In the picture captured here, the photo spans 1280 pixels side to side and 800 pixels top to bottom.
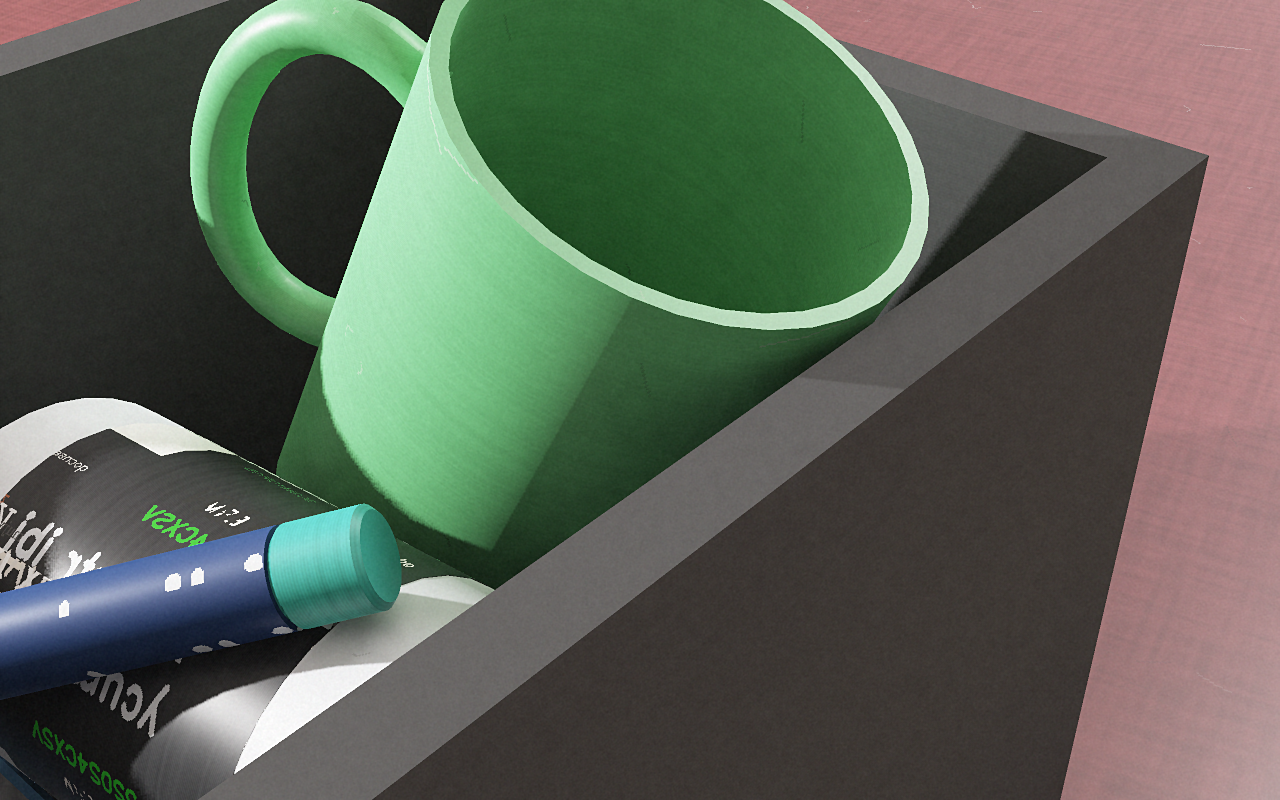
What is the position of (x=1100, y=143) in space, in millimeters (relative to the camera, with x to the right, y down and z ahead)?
(84, -47, 311)

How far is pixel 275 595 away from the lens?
22.8cm

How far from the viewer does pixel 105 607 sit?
0.234 meters

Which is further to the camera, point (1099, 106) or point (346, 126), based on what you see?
point (1099, 106)

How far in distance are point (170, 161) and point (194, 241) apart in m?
0.021

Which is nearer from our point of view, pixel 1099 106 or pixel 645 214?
pixel 645 214

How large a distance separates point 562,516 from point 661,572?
7.2 cm

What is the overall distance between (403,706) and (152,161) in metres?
0.207

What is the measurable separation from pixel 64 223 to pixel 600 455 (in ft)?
0.478

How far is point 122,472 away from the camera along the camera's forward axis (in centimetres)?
27.1

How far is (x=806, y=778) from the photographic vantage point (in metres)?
0.267

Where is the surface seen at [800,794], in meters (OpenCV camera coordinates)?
(0.025, 0.062, 0.268)

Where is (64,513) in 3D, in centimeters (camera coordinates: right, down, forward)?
(-8.9, 1.8, 26.6)

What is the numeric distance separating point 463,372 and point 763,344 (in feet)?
0.155

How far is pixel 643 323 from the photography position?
24.0cm

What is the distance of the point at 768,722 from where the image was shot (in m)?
0.247

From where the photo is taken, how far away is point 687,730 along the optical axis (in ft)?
0.744

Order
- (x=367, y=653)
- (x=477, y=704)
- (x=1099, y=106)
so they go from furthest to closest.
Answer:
1. (x=1099, y=106)
2. (x=367, y=653)
3. (x=477, y=704)

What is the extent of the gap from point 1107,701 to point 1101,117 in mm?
369

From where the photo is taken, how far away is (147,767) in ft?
0.790

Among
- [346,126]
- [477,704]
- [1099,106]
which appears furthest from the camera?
[1099,106]

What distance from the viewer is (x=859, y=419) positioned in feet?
0.768
